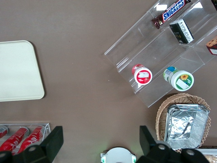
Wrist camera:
Prompt: Next: the cream tray at (18, 71) or the red-lidded bottle at (142, 74), which is closer to the camera? Reply in plain English.
Response: Of the red-lidded bottle at (142, 74) and the cream tray at (18, 71), the one nearer the lens is the red-lidded bottle.

Prompt: What's the grasp width for the green gum at (179, 79), in cm? Reply in plain English.
Response: In reality, the green gum at (179, 79) is 5.0 cm wide.

Prompt: The green gum at (179, 79) — real length, in cm? Reply in plain English.
Response: The true length of the green gum at (179, 79), not its pixel size, is 9.1 cm.

Prompt: What's the distance from my viewpoint to the green gum at (179, 79), in cm? Reply in plain English.
Response: From the viewpoint of this photo, the green gum at (179, 79) is 34.2 cm away.

